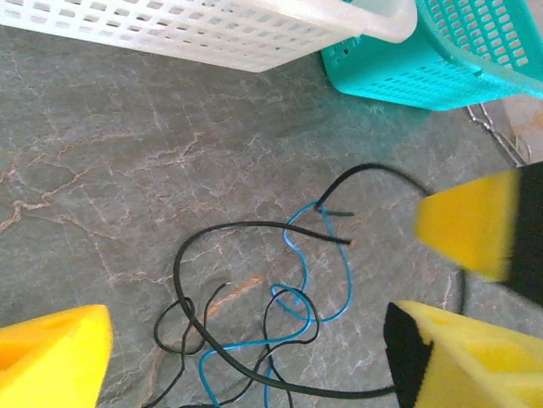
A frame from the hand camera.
Prompt: Are your fingers closer to the white basket located at x=239, y=16 or the teal basket located at x=472, y=71?
Options: the white basket | the teal basket
Response: the white basket

